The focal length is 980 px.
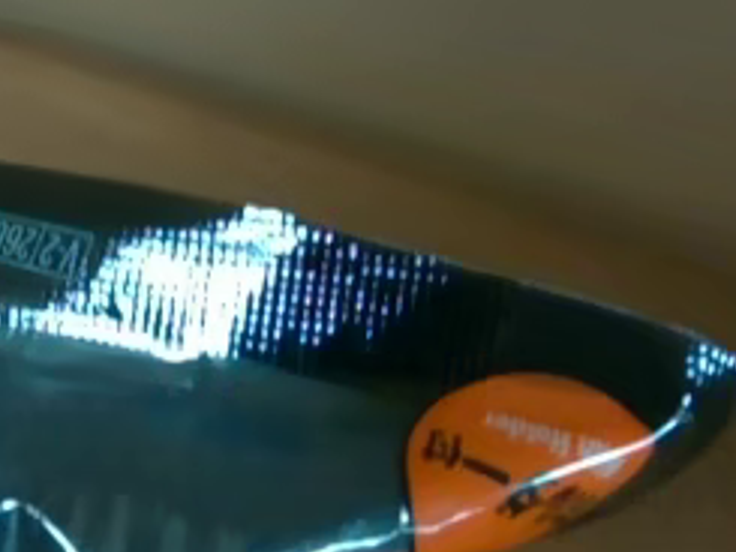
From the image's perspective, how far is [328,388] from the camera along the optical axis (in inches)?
2.92

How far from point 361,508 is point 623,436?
0.060 feet

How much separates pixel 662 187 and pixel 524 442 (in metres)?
0.458

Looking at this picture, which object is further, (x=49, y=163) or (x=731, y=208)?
(x=731, y=208)

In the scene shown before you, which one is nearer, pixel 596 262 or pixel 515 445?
pixel 515 445

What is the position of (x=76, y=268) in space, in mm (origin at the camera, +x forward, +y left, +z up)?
(76, 23, 1)

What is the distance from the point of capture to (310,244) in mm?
78

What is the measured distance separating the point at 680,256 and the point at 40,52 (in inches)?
14.10

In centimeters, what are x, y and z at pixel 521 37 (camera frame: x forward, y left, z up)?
(39.8, -5.4, 8.9)

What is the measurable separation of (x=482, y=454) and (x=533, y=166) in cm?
42.6

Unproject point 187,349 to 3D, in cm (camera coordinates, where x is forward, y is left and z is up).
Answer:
(7.5, 1.4, -0.6)

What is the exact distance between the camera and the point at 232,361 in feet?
0.247

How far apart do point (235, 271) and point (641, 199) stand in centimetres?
46.1

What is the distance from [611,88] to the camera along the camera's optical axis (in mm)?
431

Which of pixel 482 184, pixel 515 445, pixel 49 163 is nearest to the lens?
pixel 515 445

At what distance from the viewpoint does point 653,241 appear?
1.812 feet

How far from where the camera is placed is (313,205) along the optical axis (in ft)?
1.409

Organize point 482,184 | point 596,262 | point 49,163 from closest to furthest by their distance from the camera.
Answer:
point 49,163 → point 482,184 → point 596,262

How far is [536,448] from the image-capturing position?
0.232ft

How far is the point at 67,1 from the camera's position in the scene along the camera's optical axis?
14.24 inches

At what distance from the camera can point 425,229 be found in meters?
0.464

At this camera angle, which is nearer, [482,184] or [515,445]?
[515,445]

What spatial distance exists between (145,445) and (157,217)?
0.061 ft
